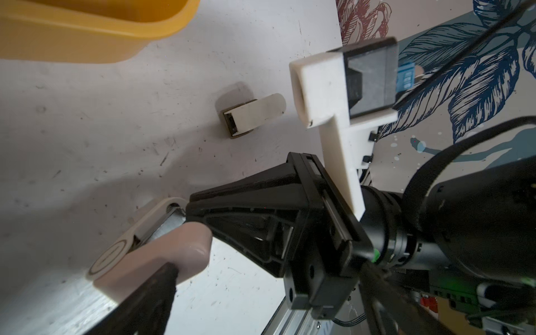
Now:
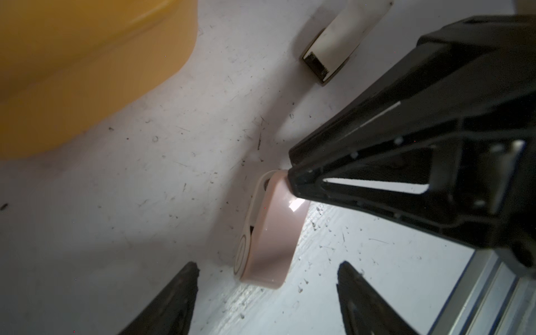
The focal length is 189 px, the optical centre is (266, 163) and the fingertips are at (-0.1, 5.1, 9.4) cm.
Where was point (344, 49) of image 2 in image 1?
[251, 123]
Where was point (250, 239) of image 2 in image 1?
[130, 249]
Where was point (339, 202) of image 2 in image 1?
[215, 234]
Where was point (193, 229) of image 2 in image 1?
[46, 223]
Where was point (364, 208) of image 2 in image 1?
[228, 242]
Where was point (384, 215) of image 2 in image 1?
[238, 249]
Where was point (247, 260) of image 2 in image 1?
[114, 266]
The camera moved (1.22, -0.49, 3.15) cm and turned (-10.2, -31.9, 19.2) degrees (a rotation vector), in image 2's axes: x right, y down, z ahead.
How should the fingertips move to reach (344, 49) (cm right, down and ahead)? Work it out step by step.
Same point in image 1: (251, 123)
Lens distortion: small, but non-square pixels can throw off triangulation
Depth by eye ≈ 12.5 cm
Right of the camera ≈ 5.1 cm
Down from the camera ≈ -7.0 cm
From the fingertips = (right, down, depth) - fingertips = (5.1, -7.0, 12.5) - (-0.1, 5.1, 9.4) = (5.2, -12.1, 3.1) cm
Between the fingers? no
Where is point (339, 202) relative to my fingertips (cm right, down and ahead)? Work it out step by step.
Same point in image 1: (215, 234)
Lens distortion: small, but non-square pixels can throw off triangulation
Depth by eye ≈ 9.2 cm
Right of the camera = (x - centre x) · depth / focal length = (339 - 266) · 9.2 / 189 = 3.6 cm
Down from the camera = (y - centre y) · depth / focal length = (202 - 163) · 9.2 / 189 = 1.9 cm
From the fingertips = (right, down, depth) - fingertips = (3.6, 1.9, 9.2) - (-0.1, 5.1, 9.4) = (3.7, -3.2, -0.2) cm
Between the fingers? no
